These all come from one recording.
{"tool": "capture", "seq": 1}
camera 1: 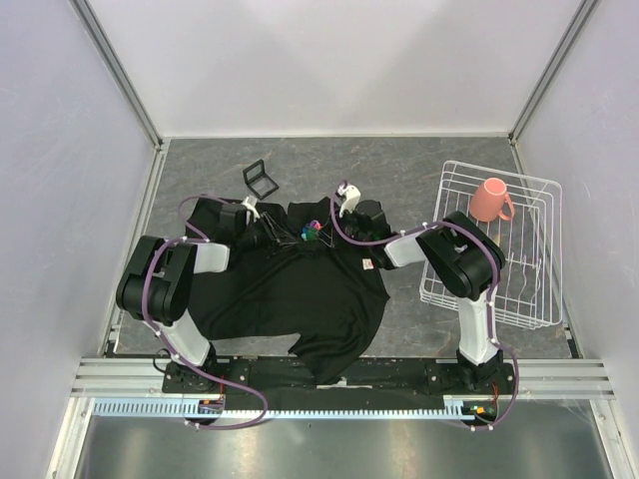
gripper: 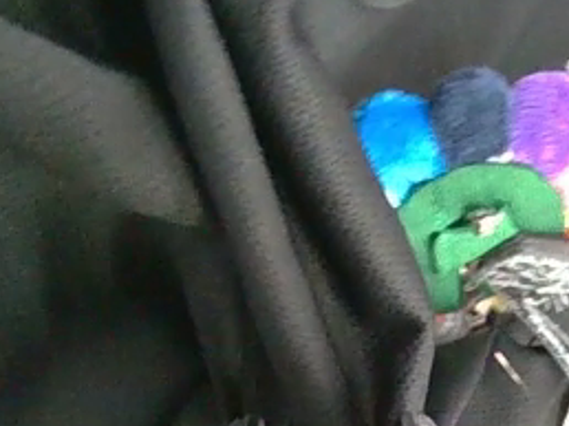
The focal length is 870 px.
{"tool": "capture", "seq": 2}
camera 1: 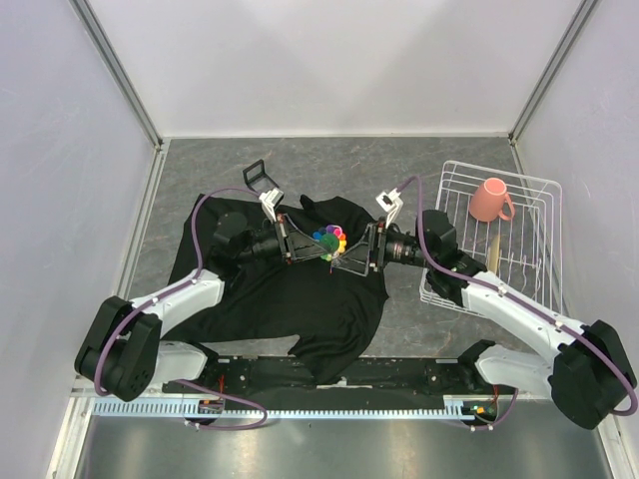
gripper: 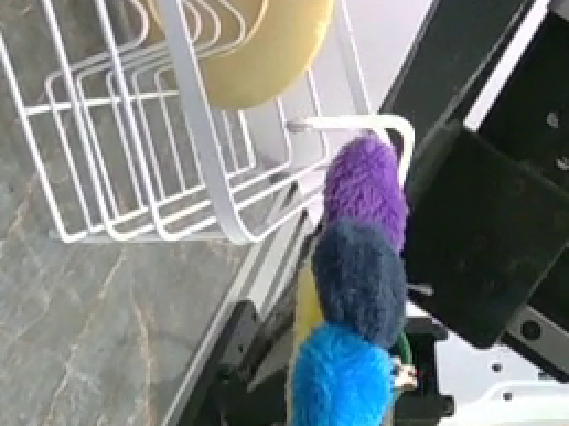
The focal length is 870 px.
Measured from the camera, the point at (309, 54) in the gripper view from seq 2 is 50.2 centimetres away.
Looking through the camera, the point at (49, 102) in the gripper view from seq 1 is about 11.7 centimetres away.
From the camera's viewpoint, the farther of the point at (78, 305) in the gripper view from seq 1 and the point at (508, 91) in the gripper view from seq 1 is the point at (508, 91) in the gripper view from seq 1.
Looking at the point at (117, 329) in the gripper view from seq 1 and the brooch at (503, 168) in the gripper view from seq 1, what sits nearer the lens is the point at (117, 329) in the gripper view from seq 1.
